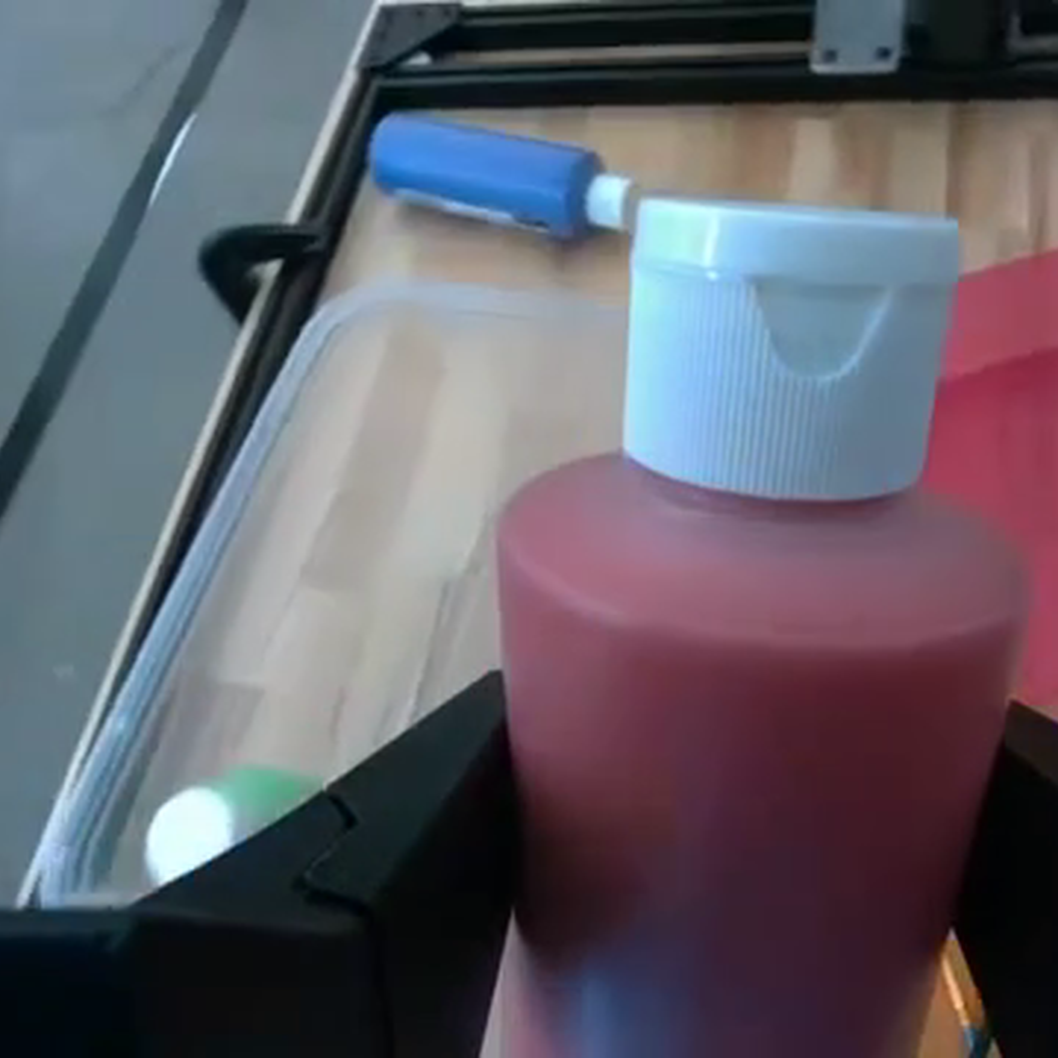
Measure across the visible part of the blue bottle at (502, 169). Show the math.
True size ≈ 4.8 cm
Opposite edges: (490, 222), (511, 136)
Size in pixels = sqrt((511 - 490)^2 + (222 - 136)^2) = 89 px
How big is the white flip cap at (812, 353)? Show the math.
True size ≈ 2.6 cm
Opposite edges: (630, 342), (938, 362)
Size in pixels = sqrt((938 - 630)^2 + (362 - 342)^2) = 309 px
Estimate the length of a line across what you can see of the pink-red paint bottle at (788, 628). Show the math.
True size ≈ 4.3 cm
Opposite edges: (504, 628), (1018, 628)
Size in pixels = 1018 - 504 = 514 px
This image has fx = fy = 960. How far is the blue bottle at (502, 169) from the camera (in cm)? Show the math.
Depth = focal length * true size / size in pixels = 960 * 4.8 / 89 = 51.8 cm
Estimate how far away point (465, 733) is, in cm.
8.6
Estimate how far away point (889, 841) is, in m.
0.078
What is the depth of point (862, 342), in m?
0.074
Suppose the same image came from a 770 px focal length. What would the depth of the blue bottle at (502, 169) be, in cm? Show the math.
Depth = focal length * true size / size in pixels = 770 * 4.8 / 89 = 41.5 cm
